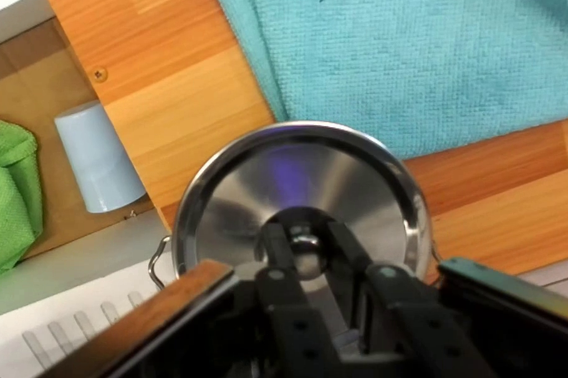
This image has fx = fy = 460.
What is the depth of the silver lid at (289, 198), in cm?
17.3
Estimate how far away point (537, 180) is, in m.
0.234
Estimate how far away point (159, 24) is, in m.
0.214
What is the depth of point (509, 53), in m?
0.203
